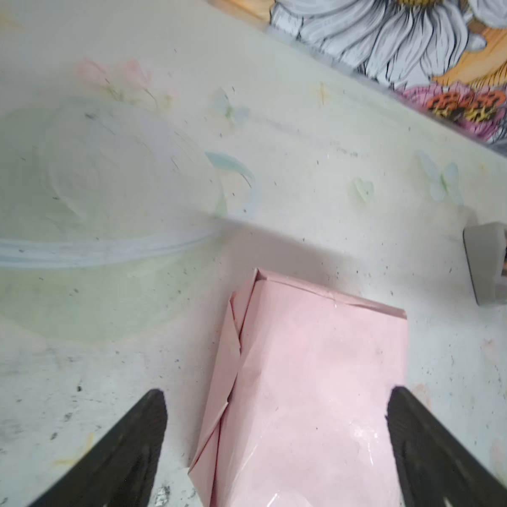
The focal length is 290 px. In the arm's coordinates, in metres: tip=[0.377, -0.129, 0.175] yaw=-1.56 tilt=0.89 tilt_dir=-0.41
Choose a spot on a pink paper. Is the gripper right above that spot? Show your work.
Pink paper: pixel (295, 444)
Spot straight below the gripper: (187, 372)
Gap right in the picture ≈ 0.061 m
Gap up in the picture ≈ -0.040 m
Picture right, in the arm's axes = (cos(yaw), sin(yaw)) = (cos(-1.56), sin(-1.56)) = (0.011, -1.000)
Picture up, in the arm's axes = (-sin(yaw), cos(yaw)) = (1.000, 0.011)
Move = gap right × picture right + gap up × picture up = 0.061 × (0.011, -1.000) + (-0.040) × (1.000, 0.011) = (-0.039, -0.061) m
Goal = tip + move = (0.377, -0.129) + (-0.039, -0.061) = (0.338, -0.190) m
Distance to move = √((-0.039)² + (-0.061)²) = 0.072 m
Lined up (within 0.02 m)? 0.072 ≥ 0.02, so no
